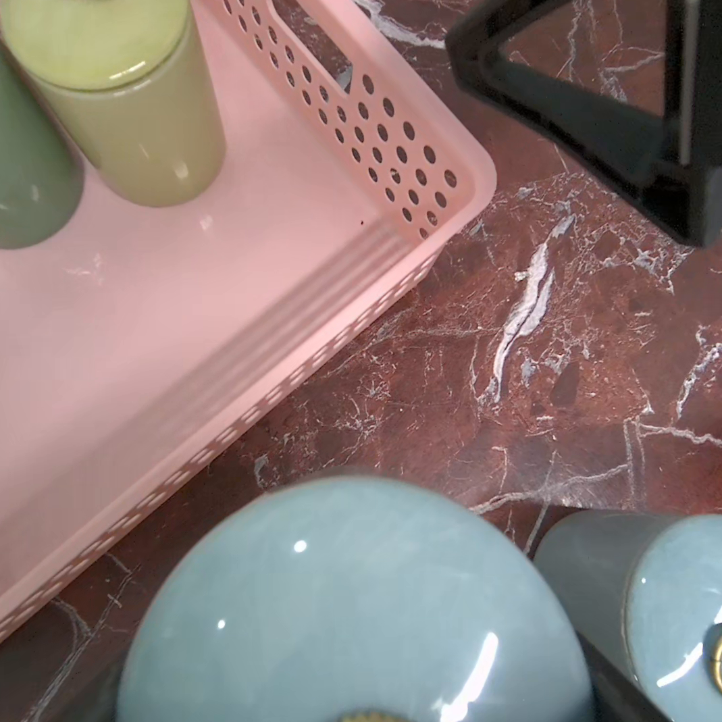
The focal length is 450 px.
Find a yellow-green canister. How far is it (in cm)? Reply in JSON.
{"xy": [109, 53], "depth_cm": 18.6}
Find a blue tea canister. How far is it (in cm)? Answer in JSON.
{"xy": [356, 647], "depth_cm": 6.4}
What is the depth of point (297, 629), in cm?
6.5
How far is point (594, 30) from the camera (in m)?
0.32
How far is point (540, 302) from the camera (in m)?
0.28
